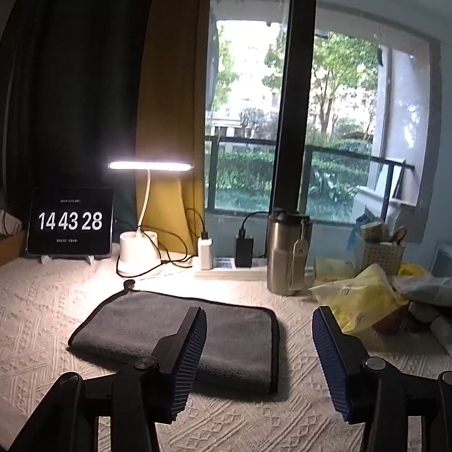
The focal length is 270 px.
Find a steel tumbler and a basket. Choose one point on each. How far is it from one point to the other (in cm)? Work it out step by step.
Steel tumbler: pixel (287, 253), depth ≈ 50.8 cm
Basket: pixel (378, 257), depth ≈ 53.7 cm
Difference across the image ≈ 20.5 cm
Depth difference = 53.7 - 50.8 = 2.9 cm
Straight-line distance = √(difference across the image² + depth difference²) = √(20.5² + 2.9²) = 20.7 cm
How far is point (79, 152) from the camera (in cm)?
56.3
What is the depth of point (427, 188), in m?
1.97
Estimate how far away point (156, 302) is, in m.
0.44
